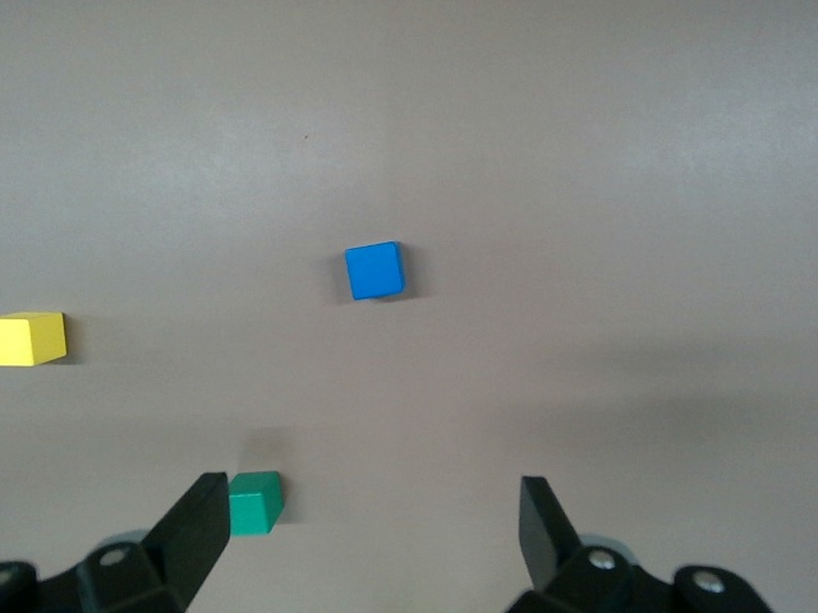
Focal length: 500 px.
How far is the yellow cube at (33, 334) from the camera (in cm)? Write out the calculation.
True span ≈ 5.4 cm
Endpoints: (33, 313), (33, 364)
Span in the image = 364 - 313 = 51 px
Distance from the camera = focal length · true span / span in the image = 500 · 5.4 / 51 = 52.9 cm
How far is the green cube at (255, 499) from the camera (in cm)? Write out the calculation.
True span ≈ 6.7 cm
Endpoints: (254, 472), (258, 534)
Span in the image = √((258 - 254)² + (534 - 472)²) = 62 px
Distance from the camera = focal length · true span / span in the image = 500 · 6.7 / 62 = 54.0 cm
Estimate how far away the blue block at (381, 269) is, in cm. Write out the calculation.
True span ≈ 5.0 cm
Endpoints: (349, 275), (401, 266)
Span in the image = √((401 - 349)² + (275 - 266)²) = 53 px
Distance from the camera = focal length · true span / span in the image = 500 · 5.0 / 53 = 47.2 cm
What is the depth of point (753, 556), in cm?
54.6
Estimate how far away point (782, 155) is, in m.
0.480
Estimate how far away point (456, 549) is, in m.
0.569
